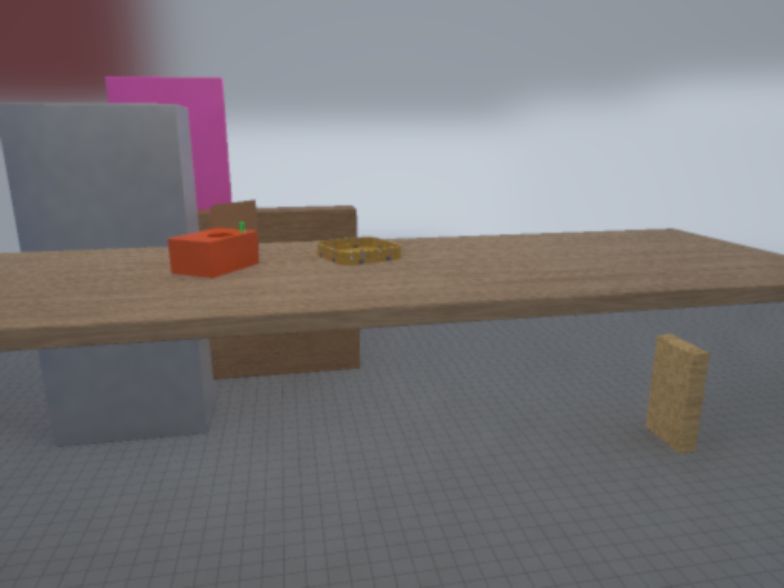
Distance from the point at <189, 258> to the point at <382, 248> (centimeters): 34 centimeters
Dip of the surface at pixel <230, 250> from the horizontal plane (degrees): 90°
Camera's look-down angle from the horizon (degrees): 15°
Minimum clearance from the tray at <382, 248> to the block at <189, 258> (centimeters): 12 centimeters
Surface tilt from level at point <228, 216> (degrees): 90°
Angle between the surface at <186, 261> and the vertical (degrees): 0°
